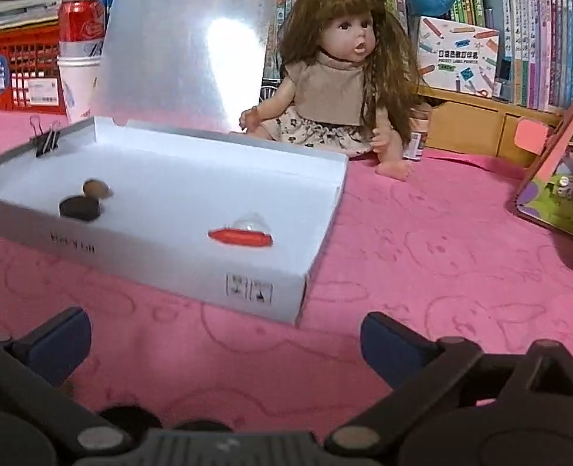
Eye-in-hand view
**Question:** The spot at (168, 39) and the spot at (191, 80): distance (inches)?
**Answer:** Somewhere around 2.7 inches.

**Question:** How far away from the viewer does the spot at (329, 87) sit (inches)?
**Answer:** 19.8 inches from the camera.

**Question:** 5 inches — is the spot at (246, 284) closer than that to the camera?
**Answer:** no

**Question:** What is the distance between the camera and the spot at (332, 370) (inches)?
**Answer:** Approximately 8.9 inches.

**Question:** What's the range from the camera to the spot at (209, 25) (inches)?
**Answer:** Roughly 20.9 inches from the viewpoint.

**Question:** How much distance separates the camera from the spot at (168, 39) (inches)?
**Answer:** 20.9 inches, roughly.

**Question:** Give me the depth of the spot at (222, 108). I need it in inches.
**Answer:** It's about 21.4 inches away.

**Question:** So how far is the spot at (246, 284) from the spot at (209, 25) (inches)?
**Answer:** roughly 16.8 inches

